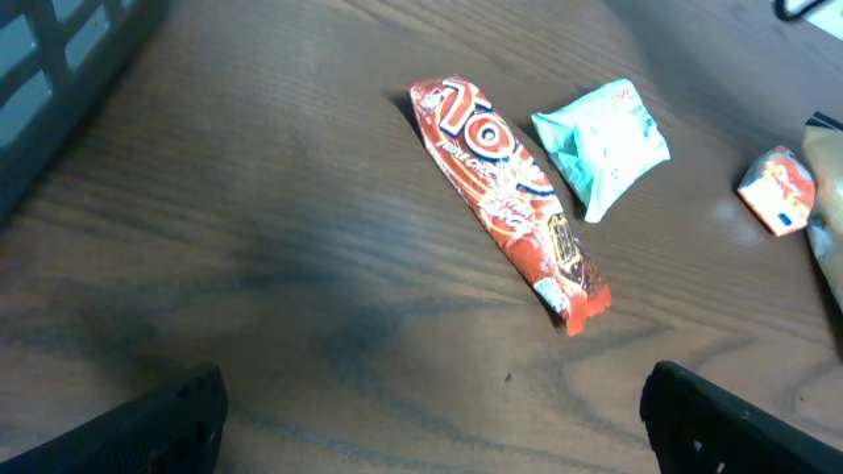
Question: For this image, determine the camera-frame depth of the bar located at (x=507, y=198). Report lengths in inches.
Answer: about 9.2 inches

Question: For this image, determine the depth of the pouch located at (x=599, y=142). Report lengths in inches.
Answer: about 11.0 inches

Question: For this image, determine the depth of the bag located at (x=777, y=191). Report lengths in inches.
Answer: about 13.7 inches

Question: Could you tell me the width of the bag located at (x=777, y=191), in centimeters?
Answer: about 6.1 centimeters

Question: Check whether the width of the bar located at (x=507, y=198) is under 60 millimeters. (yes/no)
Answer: yes

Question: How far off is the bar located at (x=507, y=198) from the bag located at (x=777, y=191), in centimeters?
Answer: about 27.2 centimeters

